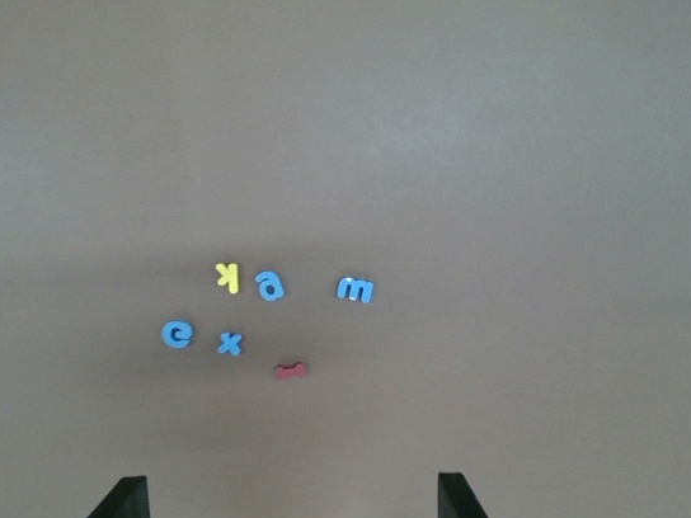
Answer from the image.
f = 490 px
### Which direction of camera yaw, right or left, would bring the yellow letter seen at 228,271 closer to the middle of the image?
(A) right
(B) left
B

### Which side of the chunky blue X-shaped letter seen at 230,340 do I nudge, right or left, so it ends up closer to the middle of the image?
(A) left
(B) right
A

